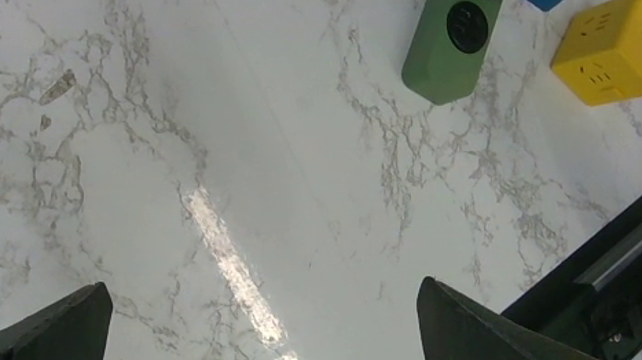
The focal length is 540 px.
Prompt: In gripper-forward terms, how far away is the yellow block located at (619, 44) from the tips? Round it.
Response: The forward offset of the yellow block located at (619, 44) from the gripper's fingertips along the gripper's pointing direction is 11 in.

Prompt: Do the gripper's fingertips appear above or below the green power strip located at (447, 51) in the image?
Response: The gripper's fingertips appear below the green power strip located at (447, 51) in the image.

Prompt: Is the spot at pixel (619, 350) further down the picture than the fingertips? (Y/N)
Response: Y.

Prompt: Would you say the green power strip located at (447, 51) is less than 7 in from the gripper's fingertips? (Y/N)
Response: N

